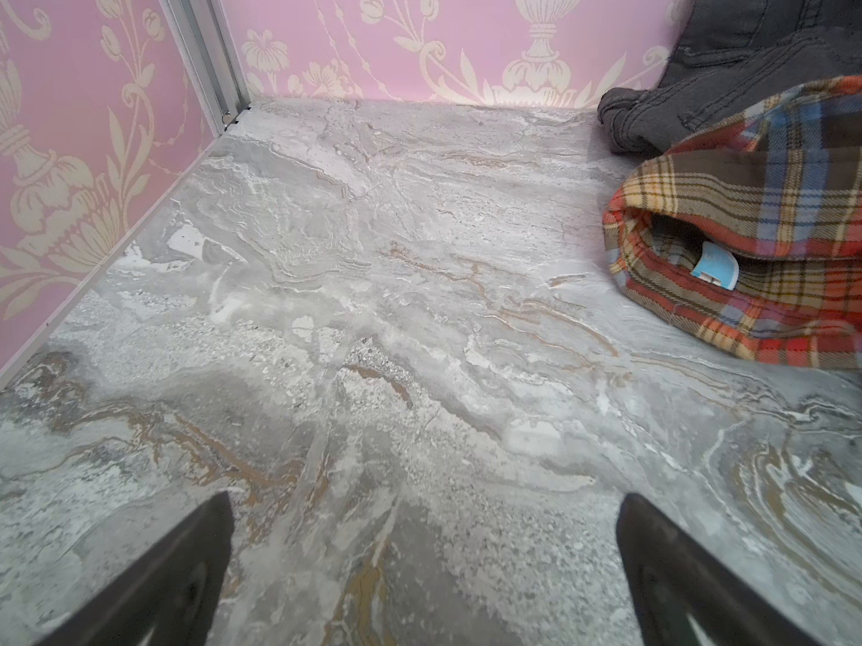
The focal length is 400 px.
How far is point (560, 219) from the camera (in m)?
0.262
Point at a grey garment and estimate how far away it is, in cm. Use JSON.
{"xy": [837, 12], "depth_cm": 28.9}
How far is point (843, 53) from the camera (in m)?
0.257
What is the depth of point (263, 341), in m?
0.204
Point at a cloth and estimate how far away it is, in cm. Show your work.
Location: (837, 185)
Edge pixels: (797, 87), (797, 365)
Apparent span = 365 - 87 = 278 px
Physical span: about 12.1 cm
Depth = focal length * physical span / apparent span = 400 * 12.1 / 278 = 17.4 cm
